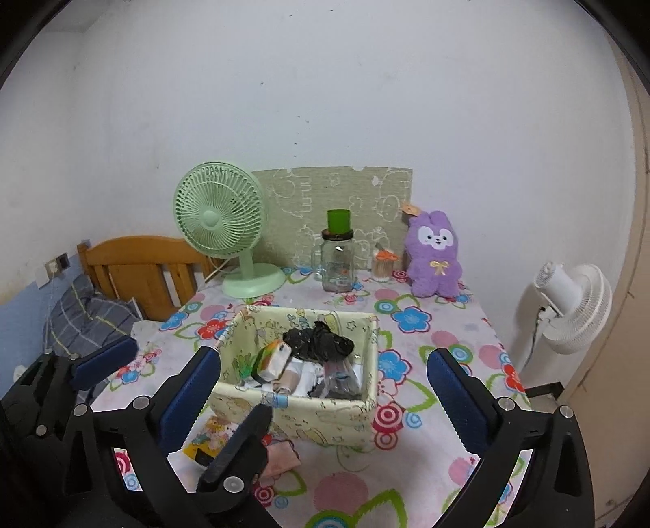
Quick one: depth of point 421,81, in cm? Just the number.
45.2
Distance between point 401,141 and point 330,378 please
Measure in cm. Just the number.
56.2
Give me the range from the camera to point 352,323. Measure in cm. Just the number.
34.1
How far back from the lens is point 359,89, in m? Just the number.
0.491
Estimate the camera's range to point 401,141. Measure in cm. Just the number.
53.8
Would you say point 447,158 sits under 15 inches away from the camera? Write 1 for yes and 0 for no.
0
